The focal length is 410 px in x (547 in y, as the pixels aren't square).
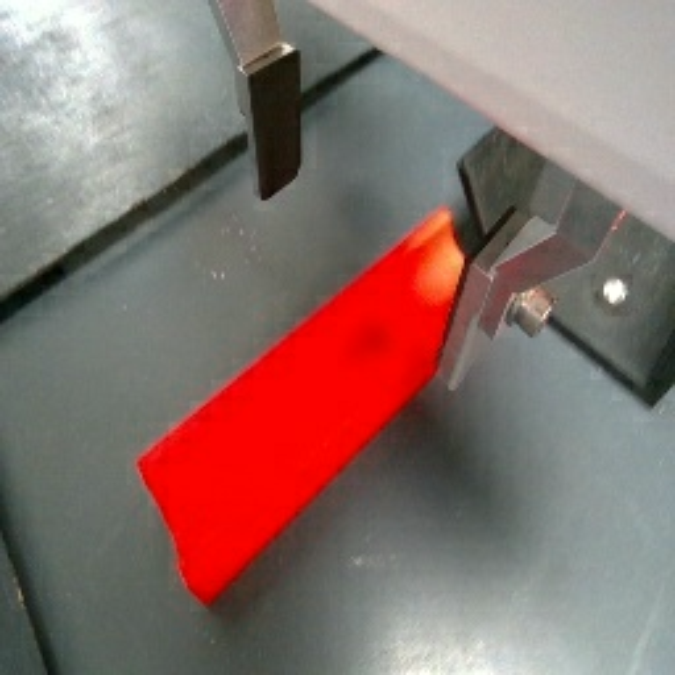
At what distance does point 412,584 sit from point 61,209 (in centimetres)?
20.3

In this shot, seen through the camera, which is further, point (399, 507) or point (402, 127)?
point (402, 127)

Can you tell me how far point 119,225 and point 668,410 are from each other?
0.861ft

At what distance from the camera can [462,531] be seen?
0.147 metres

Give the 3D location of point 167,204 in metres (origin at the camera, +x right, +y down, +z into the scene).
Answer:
(-0.091, -0.057, 0.230)

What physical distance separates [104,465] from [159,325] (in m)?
0.053

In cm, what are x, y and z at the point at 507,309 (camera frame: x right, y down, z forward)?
(4.9, -0.6, 11.4)

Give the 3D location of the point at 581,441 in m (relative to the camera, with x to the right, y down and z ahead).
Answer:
(0.099, 0.030, 0.162)

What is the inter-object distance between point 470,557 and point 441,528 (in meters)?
0.012

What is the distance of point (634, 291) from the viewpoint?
18.7 centimetres

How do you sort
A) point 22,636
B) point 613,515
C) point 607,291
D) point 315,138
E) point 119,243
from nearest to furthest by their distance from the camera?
point 22,636 → point 613,515 → point 607,291 → point 119,243 → point 315,138

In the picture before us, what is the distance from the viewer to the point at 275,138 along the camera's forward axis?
0.167m

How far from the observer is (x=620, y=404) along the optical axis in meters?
0.168

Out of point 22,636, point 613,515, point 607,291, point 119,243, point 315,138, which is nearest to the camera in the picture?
point 22,636

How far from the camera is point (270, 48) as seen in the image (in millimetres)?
147

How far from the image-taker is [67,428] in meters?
0.168

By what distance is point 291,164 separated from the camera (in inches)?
7.07

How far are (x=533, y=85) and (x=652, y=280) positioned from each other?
17.7 centimetres

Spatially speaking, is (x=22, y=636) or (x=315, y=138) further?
(x=315, y=138)

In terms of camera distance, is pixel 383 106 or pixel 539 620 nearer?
pixel 539 620

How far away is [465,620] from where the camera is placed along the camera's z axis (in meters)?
0.133

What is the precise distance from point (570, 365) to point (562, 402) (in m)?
0.016

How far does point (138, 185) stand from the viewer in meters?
0.216
